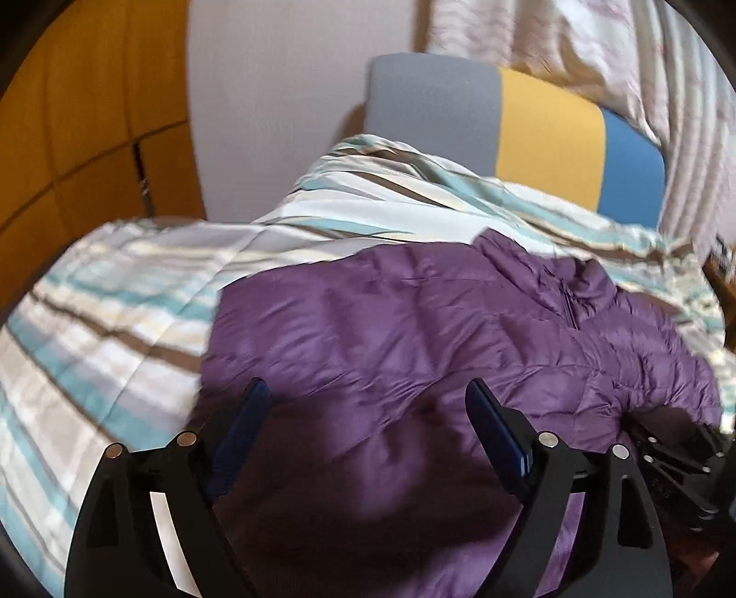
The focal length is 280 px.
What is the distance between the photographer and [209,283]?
0.244 metres

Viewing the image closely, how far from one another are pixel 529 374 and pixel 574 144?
83.5cm

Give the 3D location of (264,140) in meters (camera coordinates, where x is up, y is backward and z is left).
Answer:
(0.733, -1.030, 0.454)

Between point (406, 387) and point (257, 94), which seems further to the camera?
point (257, 94)

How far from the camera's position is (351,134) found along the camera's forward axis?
3.167ft

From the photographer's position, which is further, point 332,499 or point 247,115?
point 247,115

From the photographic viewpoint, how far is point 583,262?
270 mm

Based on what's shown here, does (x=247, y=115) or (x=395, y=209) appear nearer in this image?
(x=395, y=209)

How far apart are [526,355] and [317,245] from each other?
0.220 m

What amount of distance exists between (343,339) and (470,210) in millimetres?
463

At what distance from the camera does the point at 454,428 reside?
13.7 cm

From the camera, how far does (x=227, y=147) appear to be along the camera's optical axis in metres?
1.071

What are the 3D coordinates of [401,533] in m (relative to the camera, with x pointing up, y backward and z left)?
(-0.100, -0.096, -0.014)

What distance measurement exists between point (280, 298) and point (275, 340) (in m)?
0.027

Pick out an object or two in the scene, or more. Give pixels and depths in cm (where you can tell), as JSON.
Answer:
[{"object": "wood cupboard", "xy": [69, 137]}, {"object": "jacket", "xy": [414, 331], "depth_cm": 18.1}, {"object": "blanket", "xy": [101, 322]}]

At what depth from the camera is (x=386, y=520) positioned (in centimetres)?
10.0

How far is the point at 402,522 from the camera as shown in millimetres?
100

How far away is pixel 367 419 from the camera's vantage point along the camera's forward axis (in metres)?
0.137
